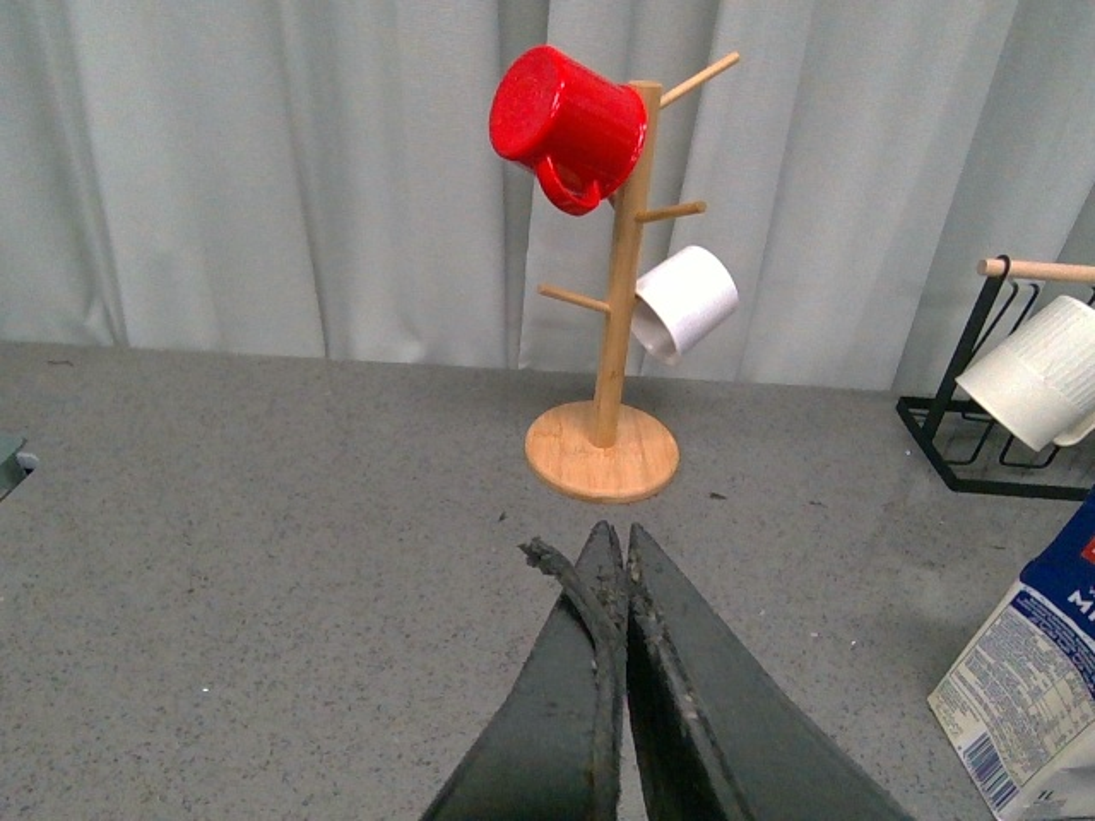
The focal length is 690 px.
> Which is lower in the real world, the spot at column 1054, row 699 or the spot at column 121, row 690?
The spot at column 121, row 690.
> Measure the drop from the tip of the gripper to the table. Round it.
11 inches.
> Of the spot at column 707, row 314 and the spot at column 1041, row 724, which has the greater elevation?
The spot at column 707, row 314.
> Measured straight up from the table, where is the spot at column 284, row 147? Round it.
8 inches.
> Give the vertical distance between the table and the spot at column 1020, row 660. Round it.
3 inches.
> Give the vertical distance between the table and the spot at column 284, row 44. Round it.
11 inches.
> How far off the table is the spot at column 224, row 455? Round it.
0 inches.
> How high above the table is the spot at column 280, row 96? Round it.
10 inches.
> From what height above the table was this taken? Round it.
14 inches.
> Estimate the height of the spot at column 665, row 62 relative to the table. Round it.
11 inches.
